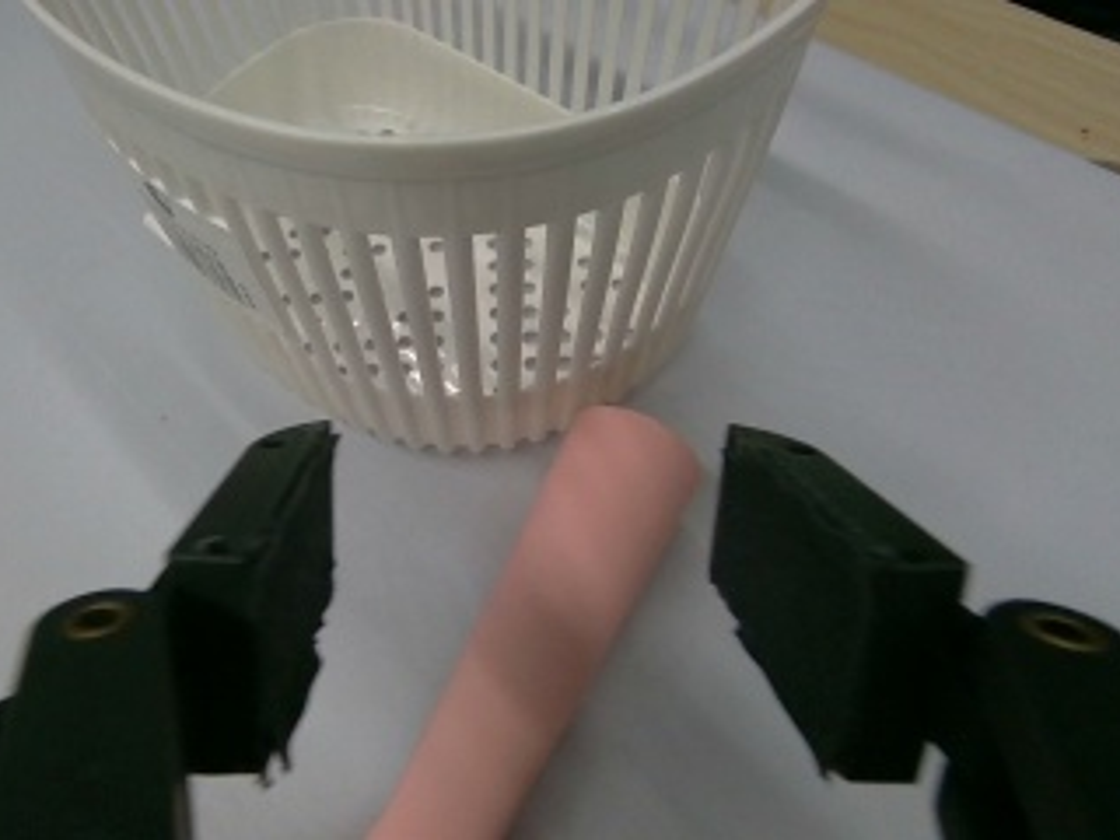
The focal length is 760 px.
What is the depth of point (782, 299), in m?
0.206
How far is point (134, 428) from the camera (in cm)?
20.1
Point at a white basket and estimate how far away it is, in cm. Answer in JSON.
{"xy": [449, 173], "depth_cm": 10.4}
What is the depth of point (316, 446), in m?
0.092
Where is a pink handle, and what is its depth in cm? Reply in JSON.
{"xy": [624, 474], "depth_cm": 15.3}
